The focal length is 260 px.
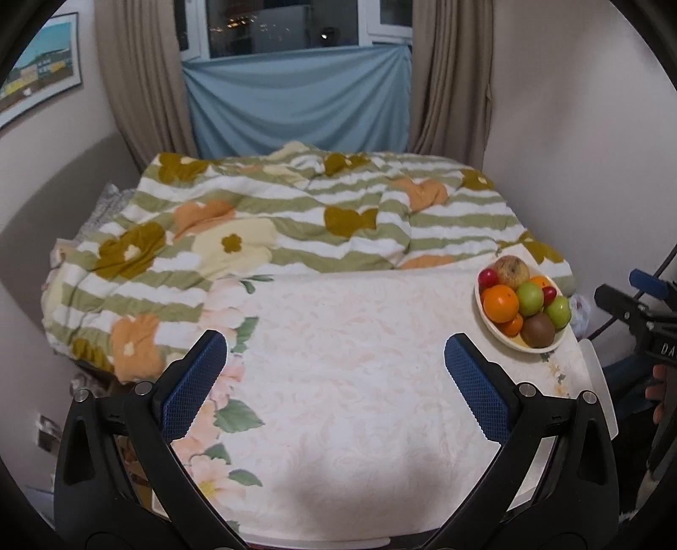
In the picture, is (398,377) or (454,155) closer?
(398,377)

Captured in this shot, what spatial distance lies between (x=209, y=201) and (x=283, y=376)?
29.44 inches

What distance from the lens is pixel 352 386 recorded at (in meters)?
0.309

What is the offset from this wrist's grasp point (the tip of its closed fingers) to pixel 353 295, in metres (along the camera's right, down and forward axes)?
(0.027, 0.025, 0.286)

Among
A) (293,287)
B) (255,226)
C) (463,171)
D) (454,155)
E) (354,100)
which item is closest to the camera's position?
(293,287)

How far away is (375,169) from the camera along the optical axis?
3.593 ft

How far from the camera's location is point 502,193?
113.9 centimetres

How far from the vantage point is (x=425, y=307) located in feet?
1.295

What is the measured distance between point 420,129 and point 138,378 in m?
1.678

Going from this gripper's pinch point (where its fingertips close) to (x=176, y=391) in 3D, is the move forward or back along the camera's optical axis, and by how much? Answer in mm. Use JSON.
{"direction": "back", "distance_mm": 66}

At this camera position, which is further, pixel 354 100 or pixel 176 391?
pixel 354 100

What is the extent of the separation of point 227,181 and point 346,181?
483mm

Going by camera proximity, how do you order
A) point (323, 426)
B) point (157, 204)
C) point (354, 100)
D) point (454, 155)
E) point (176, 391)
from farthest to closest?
point (454, 155)
point (354, 100)
point (157, 204)
point (323, 426)
point (176, 391)

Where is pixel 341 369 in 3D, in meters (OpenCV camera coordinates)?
(0.006, 0.148, 0.327)

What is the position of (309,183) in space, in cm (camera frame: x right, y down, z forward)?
(-11.6, -32.1, 108.1)

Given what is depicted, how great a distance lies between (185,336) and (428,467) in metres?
0.594

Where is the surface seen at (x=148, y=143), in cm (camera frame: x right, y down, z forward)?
(-110.3, -67.4, 111.8)

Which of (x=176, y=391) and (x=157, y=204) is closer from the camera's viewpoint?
(x=176, y=391)

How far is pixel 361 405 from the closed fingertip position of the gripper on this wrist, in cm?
22.0

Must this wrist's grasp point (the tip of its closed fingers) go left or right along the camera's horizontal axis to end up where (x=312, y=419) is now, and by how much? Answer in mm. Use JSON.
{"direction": "left", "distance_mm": 30}

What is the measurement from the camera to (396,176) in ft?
3.369

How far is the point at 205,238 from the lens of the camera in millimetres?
760

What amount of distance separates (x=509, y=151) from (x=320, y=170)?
3.114 feet

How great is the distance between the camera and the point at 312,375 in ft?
1.057

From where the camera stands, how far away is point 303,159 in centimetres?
114.3

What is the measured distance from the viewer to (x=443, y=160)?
4.055ft

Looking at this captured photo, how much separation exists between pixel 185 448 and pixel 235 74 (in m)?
1.599
